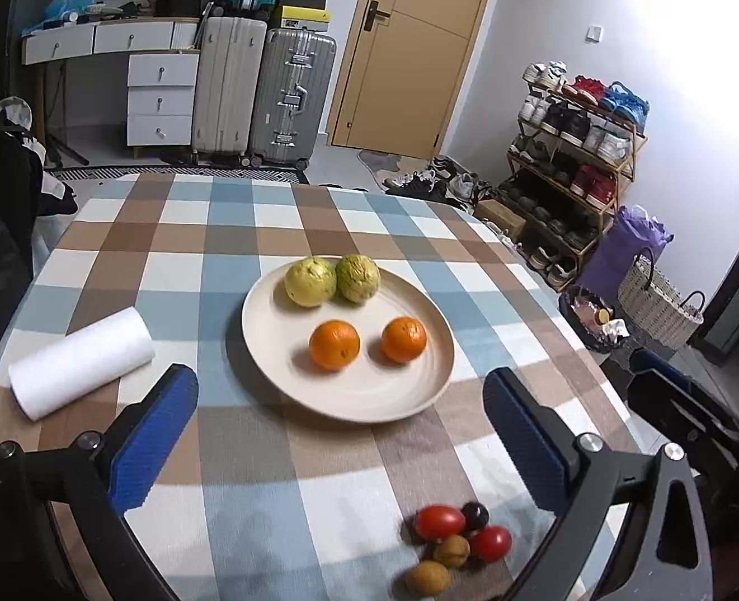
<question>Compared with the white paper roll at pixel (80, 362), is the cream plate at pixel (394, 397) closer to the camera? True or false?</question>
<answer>false</answer>
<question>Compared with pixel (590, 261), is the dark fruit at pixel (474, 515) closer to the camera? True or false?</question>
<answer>true</answer>
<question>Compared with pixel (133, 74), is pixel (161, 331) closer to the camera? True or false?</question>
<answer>true</answer>
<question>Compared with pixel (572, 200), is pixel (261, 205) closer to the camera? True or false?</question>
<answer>true</answer>
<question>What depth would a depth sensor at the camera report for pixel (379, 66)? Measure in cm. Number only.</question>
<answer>193.8</answer>
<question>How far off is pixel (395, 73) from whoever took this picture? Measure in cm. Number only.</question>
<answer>201.2</answer>
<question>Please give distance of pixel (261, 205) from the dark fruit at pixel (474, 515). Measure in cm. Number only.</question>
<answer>46.2</answer>
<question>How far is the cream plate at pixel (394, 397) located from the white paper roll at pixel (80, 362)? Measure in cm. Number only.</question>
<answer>25.3</answer>
